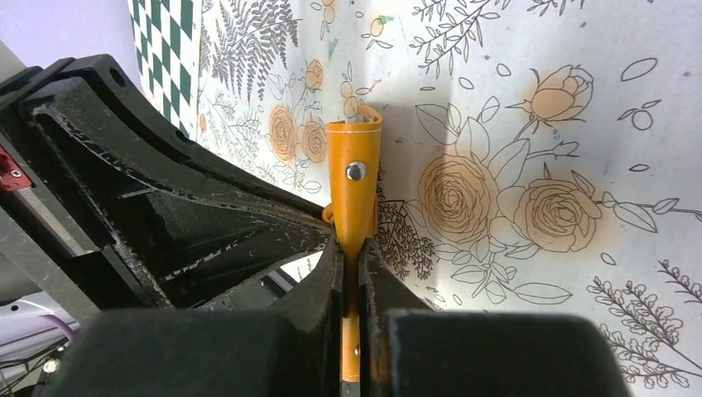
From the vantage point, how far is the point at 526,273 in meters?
0.134

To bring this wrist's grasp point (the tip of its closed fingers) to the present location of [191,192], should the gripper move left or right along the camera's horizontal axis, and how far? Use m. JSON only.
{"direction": "left", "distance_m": 0.060}

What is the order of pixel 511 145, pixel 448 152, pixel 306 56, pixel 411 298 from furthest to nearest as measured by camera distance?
pixel 306 56
pixel 448 152
pixel 511 145
pixel 411 298

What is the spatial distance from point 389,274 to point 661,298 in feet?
0.263

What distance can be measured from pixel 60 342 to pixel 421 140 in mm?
836

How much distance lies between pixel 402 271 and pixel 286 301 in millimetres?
112

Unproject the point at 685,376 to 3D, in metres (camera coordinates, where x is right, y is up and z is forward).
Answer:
(0.096, -0.050, 0.103)

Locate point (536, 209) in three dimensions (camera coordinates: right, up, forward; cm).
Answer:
(6.5, -0.2, 12.7)

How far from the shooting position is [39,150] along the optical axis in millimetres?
103

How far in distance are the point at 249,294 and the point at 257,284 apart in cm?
3.2

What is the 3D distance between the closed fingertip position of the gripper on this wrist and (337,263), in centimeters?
3.7

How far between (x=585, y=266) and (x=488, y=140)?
5.5 centimetres

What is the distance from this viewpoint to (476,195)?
144mm

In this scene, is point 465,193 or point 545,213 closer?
point 545,213

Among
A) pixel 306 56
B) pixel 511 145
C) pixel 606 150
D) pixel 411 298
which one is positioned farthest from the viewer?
pixel 306 56

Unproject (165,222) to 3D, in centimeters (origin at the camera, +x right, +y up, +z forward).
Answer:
(-7.6, -0.8, 14.3)

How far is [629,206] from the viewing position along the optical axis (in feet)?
0.345

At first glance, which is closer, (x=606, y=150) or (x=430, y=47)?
(x=606, y=150)

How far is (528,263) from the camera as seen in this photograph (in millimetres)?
133

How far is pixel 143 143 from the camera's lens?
5.02 inches

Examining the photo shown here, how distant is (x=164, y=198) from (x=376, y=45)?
0.116 m

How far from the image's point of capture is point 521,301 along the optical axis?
138mm

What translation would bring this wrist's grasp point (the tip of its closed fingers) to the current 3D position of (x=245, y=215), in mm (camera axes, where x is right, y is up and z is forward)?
(-46, 13, 4)

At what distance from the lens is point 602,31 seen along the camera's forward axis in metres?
0.102

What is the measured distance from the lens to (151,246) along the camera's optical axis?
141 mm

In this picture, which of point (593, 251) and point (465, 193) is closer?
point (593, 251)

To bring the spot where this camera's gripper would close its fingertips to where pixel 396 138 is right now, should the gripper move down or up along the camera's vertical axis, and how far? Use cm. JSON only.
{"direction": "up", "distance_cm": 4.9}
